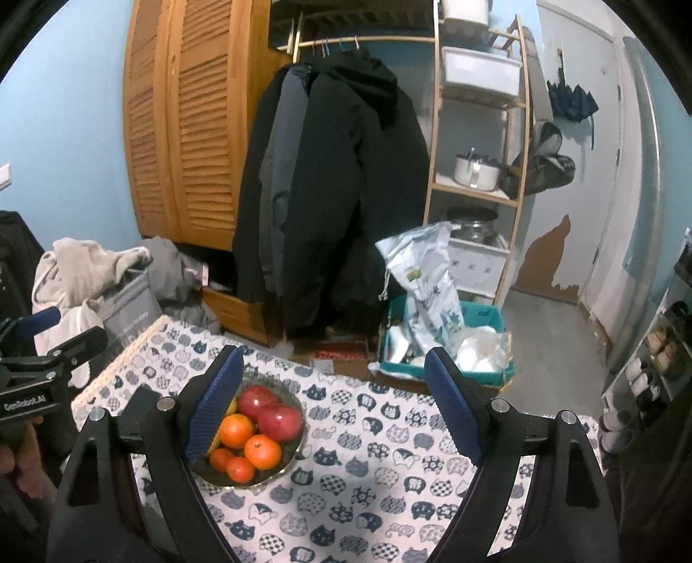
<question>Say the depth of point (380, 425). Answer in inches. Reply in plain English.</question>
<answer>The camera depth at point (380, 425) is 16.9 inches.</answer>
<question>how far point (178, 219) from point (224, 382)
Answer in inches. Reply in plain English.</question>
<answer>Measured point to point, point (178, 219) and point (224, 382) are 40.8 inches apart.</answer>
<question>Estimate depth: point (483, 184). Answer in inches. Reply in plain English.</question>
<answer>From where the picture was taken, point (483, 184) is about 26.7 inches away.</answer>
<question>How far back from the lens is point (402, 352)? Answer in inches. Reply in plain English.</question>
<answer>The camera's distance to point (402, 352) comes out to 25.8 inches.</answer>
